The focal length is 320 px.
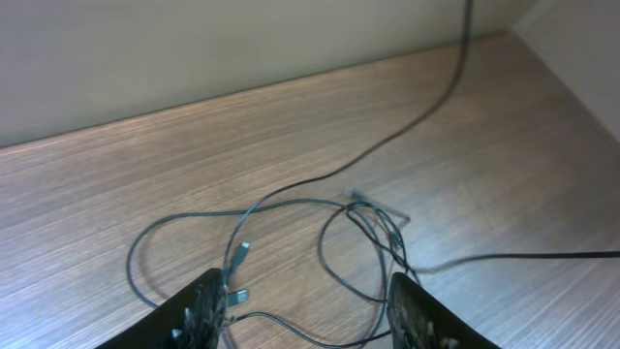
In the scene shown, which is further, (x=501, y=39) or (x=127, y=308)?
(x=501, y=39)

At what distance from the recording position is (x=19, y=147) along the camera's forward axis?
0.385 meters

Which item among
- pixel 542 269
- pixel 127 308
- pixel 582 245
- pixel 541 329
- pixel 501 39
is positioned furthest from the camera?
pixel 501 39

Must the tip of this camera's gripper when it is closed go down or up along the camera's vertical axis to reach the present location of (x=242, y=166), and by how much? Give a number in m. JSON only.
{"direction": "up", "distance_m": 0.047}

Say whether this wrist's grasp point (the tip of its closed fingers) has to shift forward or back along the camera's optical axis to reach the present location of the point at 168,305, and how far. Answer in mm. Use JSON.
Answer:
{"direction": "back", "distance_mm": 27}

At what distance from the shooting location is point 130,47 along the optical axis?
14.16 inches

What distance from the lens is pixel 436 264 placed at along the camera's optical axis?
0.458 meters

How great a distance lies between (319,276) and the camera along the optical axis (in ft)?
1.337

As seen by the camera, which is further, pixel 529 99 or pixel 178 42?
pixel 529 99

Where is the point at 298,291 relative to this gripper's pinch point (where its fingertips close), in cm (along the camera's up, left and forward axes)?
(-11.1, 1.4, 29.8)

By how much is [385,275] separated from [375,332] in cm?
7.3

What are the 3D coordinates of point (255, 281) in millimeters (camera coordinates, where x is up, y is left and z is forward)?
(-130, 68, 385)

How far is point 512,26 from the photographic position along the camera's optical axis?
81.4 centimetres

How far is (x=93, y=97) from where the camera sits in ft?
1.283

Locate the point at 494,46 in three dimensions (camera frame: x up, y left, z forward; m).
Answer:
(0.319, -0.453, 0.766)

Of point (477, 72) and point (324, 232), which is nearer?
point (324, 232)

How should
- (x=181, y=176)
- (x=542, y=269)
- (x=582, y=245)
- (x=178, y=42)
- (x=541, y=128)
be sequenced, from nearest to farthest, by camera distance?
(x=178, y=42)
(x=181, y=176)
(x=542, y=269)
(x=582, y=245)
(x=541, y=128)

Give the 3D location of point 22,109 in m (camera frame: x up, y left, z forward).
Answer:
(0.077, 0.332, 0.359)

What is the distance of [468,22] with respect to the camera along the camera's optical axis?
0.688 metres

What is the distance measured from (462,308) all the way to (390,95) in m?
0.377

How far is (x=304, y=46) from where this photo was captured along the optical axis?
1.641 ft

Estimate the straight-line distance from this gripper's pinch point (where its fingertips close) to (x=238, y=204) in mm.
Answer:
343

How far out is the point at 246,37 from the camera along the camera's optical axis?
429mm

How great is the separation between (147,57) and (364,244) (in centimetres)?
37.2

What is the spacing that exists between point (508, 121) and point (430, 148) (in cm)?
22.7

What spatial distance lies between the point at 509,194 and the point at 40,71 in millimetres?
699

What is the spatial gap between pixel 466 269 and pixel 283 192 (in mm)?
297
